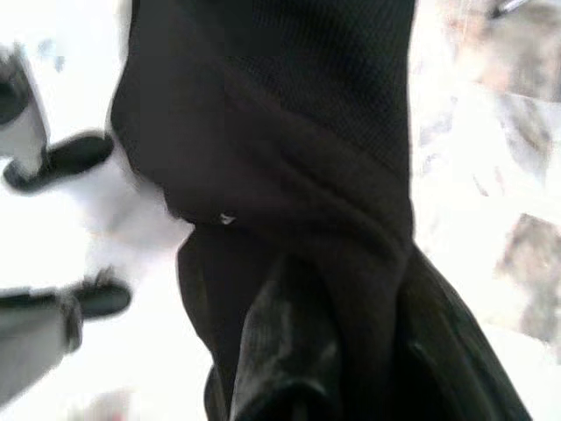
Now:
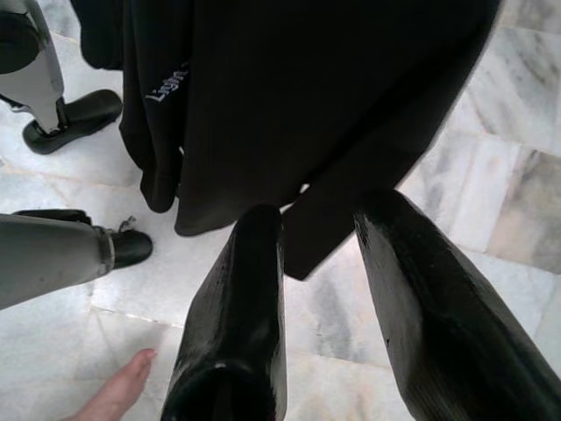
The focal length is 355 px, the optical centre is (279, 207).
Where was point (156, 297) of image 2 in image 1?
[131, 354]
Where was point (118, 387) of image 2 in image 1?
out of view
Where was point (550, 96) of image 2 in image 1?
[543, 160]
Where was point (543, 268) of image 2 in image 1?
[531, 335]
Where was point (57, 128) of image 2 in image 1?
[40, 169]
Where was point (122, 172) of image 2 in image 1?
[107, 217]
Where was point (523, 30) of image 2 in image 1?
[516, 95]
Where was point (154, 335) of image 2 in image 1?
[125, 395]
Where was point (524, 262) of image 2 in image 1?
[514, 328]
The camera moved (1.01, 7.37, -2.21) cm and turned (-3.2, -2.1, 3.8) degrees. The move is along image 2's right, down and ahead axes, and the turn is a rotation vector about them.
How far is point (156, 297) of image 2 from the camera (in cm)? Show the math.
Same point in image 1: (131, 354)
Lens distortion: small
Corrected for the turn = (131, 354) rotated by (3.2, 2.1, -3.8) degrees = (158, 338)
Shift in y = 338 − 297 = 41 px
Pixels from centre = 338 − 207 = 131 px
Depth = (focal length × move down − pixels from centre × move ahead) ÷ shift = (355 × 7.37 − 131 × (-2.21)) ÷ 41 = (2616.35 − (-289.51)) ÷ 41 = 2905.86 ÷ 41 = 70.9 cm
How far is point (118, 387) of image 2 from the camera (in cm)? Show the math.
Same point in image 1: out of view, so can't triangulate
Depth ≈ 57.6 cm
